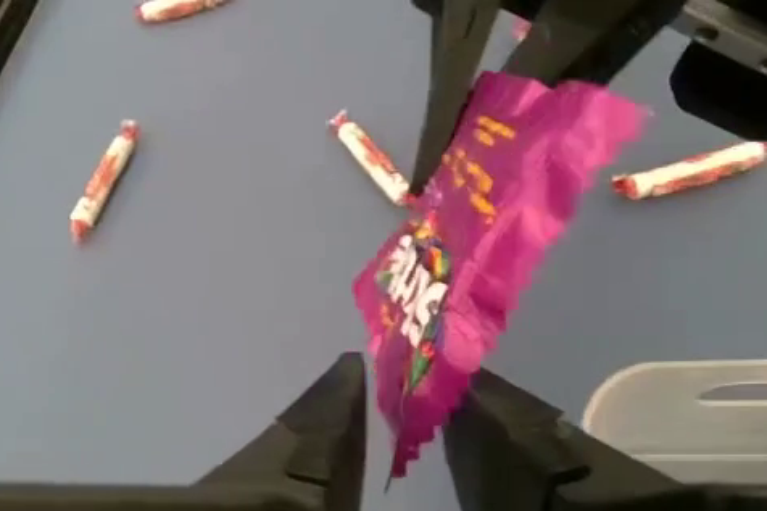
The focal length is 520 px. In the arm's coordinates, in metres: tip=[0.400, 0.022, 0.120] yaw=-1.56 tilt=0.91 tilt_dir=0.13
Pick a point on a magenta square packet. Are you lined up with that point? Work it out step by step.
Magenta square packet: pixel (450, 239)
Spot straight below the gripper: (429, 497)
Gap right in the image ≈ 0.012 m
Gap up in the image ≈ 0.019 m
Image right, in the arm's axes = (cos(yaw), sin(yaw)) = (cos(-1.56), sin(-1.56)) = (0.011, -1.000)
Image up, in the arm's axes = (-sin(yaw), cos(yaw)) = (1.000, 0.011)
Move = gap right × image right + gap up × image up = 0.012 × (0.011, -1.000) + 0.019 × (1.000, 0.011) = (0.019, -0.012) m
Target = tip + move = (0.400, 0.022) + (0.019, -0.012) = (0.419, 0.010) m
Length of the move = √(0.019² + (-0.012)²) = 0.022 m
Lined up (within 0.02 m)? 0.022 ≥ 0.02, so no
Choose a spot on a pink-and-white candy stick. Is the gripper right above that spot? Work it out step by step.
Pink-and-white candy stick: pixel (84, 216)
Spot straight below the gripper: (429, 497)
Gap right in the image ≈ -0.188 m
Gap up in the image ≈ 0.159 m
Image right, in the arm's axes = (cos(yaw), sin(yaw)) = (cos(-1.56), sin(-1.56)) = (0.011, -1.000)
Image up, in the arm's axes = (-sin(yaw), cos(yaw)) = (1.000, 0.011)
Move = gap right × image right + gap up × image up = -0.188 × (0.011, -1.000) + 0.159 × (1.000, 0.011) = (0.157, 0.190) m
Target = tip + move = (0.400, 0.022) + (0.157, 0.190) = (0.557, 0.212) m
Length of the move = √(0.157² + 0.190²) = 0.246 m
Lined up (within 0.02 m)? 0.246 ≥ 0.02, so no
